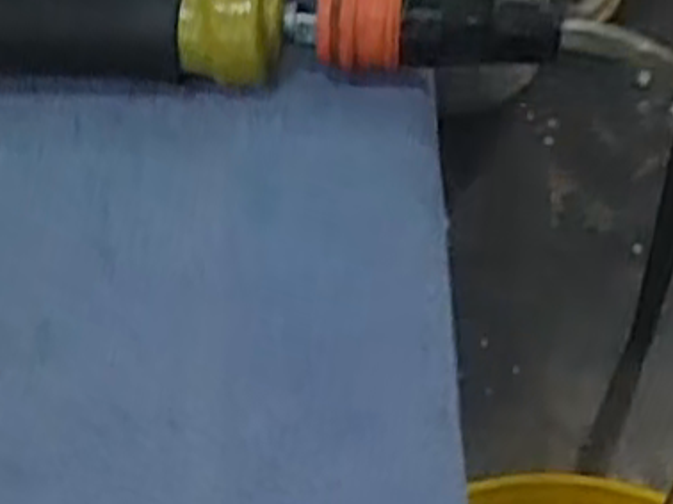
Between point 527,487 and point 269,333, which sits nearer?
point 269,333

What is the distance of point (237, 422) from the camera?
30.2 cm

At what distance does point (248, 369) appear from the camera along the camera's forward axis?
12.33 inches

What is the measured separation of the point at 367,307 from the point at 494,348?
1027 mm

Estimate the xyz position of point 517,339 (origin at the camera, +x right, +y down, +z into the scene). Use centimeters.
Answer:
(19.5, 9.5, 134.1)

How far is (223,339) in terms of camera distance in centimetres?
31.9

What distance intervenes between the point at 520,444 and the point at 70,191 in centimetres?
94.7

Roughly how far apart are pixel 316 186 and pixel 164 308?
2.33 inches

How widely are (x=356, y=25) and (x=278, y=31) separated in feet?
0.086

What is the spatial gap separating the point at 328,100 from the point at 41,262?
106 mm

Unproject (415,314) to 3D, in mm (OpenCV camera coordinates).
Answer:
(22, 17, 338)

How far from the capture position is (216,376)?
311 mm

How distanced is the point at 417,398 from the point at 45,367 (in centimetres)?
9.9

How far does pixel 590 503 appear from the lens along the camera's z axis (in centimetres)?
76.0

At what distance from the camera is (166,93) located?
41.0cm

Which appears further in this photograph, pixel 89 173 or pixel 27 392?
pixel 89 173

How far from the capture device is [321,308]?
32.9cm

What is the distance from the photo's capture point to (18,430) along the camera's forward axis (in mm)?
314

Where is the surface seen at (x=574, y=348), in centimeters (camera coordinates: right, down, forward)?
(25.7, 10.4, 134.5)

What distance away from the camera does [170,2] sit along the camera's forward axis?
0.405m

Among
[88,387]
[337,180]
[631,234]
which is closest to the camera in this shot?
[88,387]

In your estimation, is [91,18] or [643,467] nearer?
[91,18]

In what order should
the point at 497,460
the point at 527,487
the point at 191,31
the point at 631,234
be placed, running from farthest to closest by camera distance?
the point at 631,234
the point at 497,460
the point at 527,487
the point at 191,31
